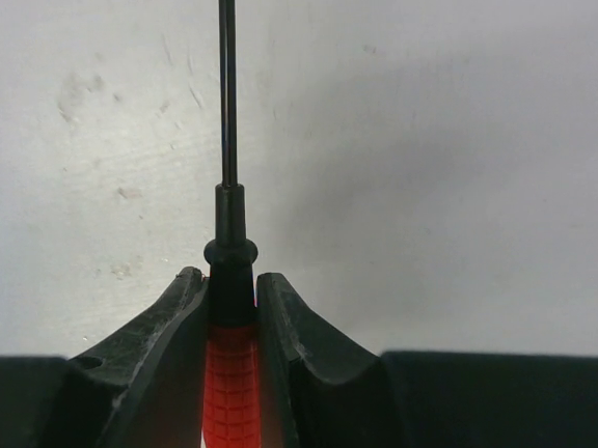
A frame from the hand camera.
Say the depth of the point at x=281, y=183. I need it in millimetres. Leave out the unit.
234
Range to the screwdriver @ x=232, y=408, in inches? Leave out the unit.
5.3
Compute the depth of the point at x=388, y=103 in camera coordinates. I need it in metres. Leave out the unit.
0.229
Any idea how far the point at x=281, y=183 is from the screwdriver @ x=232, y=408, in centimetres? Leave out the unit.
12.6
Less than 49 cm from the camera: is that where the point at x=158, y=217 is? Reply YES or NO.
YES
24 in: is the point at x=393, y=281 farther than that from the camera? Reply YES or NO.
NO
